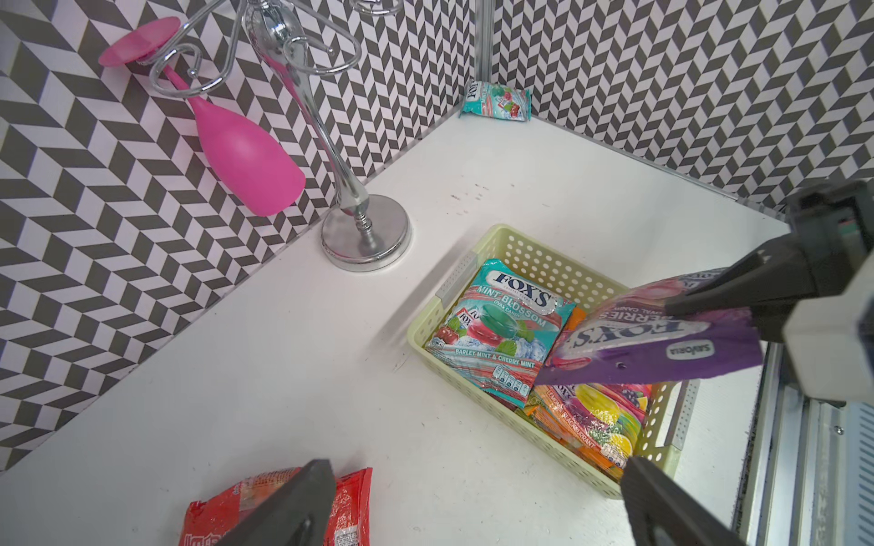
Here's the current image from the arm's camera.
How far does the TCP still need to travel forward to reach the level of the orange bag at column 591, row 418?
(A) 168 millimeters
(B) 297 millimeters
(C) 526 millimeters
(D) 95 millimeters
(A)
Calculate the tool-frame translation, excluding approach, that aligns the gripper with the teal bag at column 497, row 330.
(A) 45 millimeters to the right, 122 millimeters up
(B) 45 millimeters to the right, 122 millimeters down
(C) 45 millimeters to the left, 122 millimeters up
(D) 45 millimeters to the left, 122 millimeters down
(B)
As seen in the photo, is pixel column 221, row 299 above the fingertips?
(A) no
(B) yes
(B)
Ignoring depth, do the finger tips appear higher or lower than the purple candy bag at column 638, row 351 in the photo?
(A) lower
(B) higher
(A)
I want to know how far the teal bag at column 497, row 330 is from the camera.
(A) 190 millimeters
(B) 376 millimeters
(B)
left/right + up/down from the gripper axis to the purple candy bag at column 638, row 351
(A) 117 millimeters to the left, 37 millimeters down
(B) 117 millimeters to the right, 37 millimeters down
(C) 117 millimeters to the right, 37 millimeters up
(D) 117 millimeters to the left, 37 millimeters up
(B)
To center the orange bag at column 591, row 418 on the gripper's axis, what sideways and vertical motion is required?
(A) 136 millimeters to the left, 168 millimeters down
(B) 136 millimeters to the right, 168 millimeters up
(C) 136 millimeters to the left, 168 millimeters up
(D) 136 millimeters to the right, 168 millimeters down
(D)
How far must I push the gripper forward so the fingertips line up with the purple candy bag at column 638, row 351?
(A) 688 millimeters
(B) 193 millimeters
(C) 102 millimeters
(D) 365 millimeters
(C)
